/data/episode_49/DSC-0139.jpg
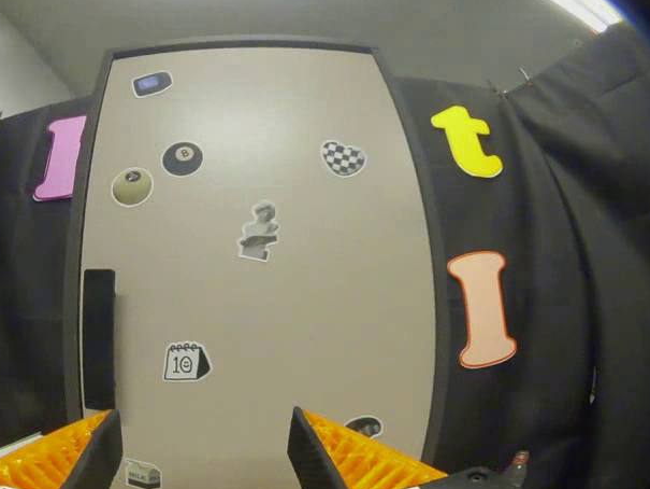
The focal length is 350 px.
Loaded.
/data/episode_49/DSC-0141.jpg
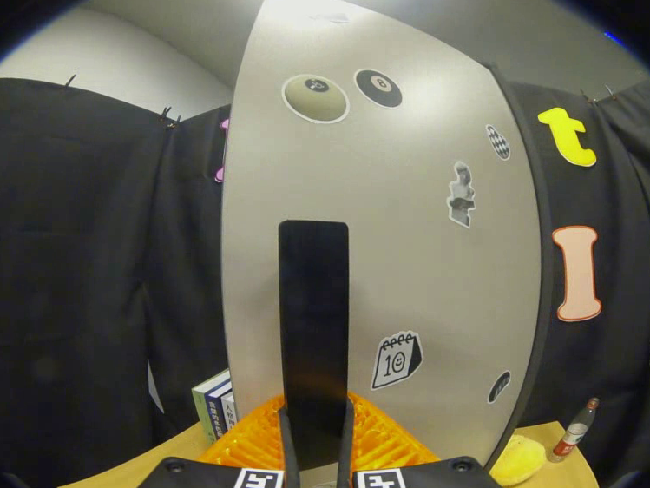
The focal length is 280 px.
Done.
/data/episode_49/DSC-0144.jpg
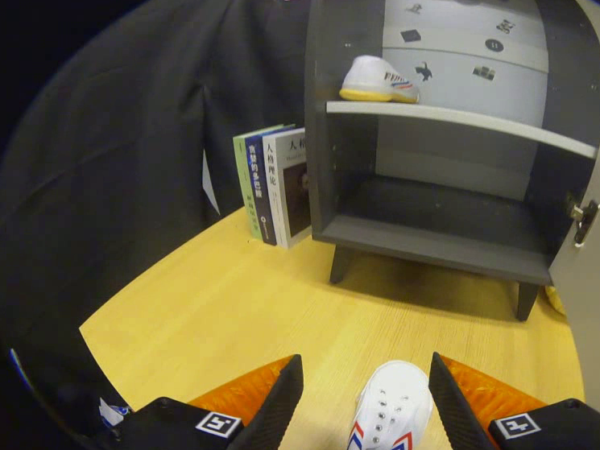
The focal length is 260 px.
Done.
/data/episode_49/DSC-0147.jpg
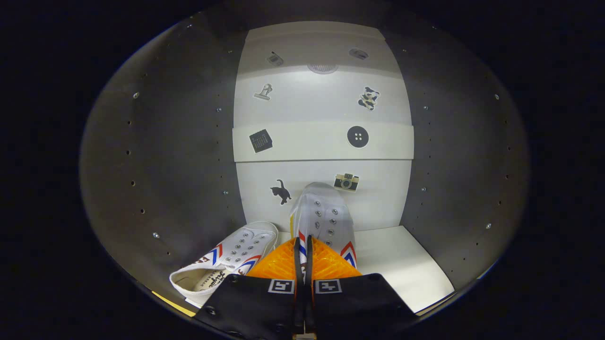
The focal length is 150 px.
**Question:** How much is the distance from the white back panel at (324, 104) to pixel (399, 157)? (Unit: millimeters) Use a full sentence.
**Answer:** The Euclidean distance from the white back panel at (324, 104) to pixel (399, 157) measures 176 mm.

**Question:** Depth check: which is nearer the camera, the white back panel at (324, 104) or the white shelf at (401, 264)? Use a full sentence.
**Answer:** Comparing the white back panel at (324, 104) and the white shelf at (401, 264), the smaller distance from the camera belongs to the white shelf.

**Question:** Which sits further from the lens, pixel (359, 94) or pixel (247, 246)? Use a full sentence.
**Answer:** Between pixel (359, 94) and pixel (247, 246), the one that lies farther from the camera is pixel (359, 94).

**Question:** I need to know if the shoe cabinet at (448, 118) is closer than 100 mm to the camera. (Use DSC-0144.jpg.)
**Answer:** Nope

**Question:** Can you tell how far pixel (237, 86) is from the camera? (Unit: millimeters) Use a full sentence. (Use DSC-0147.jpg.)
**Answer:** The photo places pixel (237, 86) at a depth of 244 mm.

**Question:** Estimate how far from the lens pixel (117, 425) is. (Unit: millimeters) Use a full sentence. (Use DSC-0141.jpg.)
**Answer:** The depth of pixel (117, 425) is 592 mm.

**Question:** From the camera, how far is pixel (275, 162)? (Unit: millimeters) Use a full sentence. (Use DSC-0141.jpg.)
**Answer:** The estimated depth of pixel (275, 162) from the camera is 156 mm.

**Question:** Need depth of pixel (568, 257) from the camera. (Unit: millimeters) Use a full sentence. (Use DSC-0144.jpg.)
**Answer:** The estimated depth of pixel (568, 257) from the camera is 166 mm.

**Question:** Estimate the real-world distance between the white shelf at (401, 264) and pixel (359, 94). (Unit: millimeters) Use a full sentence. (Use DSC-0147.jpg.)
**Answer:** A straight line from the white shelf at (401, 264) to pixel (359, 94) would be 332 mm long.

